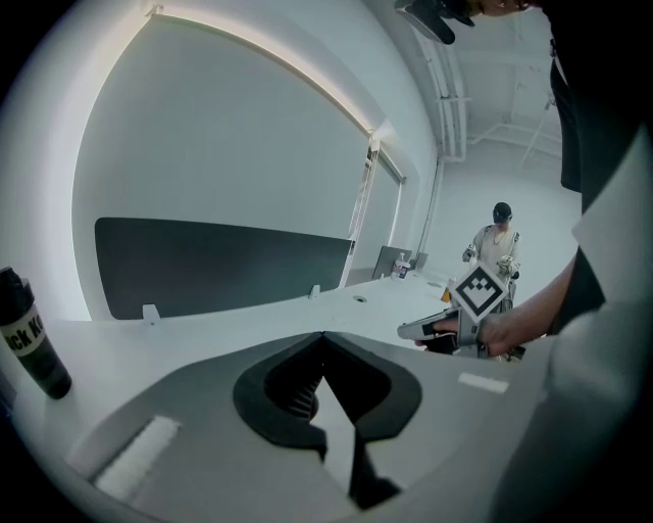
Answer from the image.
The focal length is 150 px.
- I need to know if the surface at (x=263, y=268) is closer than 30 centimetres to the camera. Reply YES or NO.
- NO
